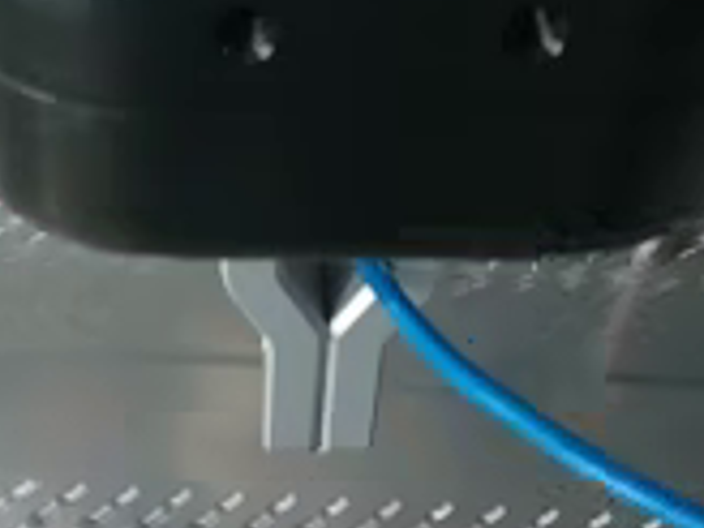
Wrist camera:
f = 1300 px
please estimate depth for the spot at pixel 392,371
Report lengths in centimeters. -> Roughly 54.0 cm
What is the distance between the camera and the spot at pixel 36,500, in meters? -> Roughly 0.480 m
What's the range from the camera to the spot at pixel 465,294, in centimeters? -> Roughly 57.2 cm
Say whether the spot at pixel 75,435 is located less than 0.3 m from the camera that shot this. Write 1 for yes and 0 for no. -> 0
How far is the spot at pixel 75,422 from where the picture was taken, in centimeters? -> Roughly 50.4 cm
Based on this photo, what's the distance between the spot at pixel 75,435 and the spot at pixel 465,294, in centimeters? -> Roughly 18.1 cm
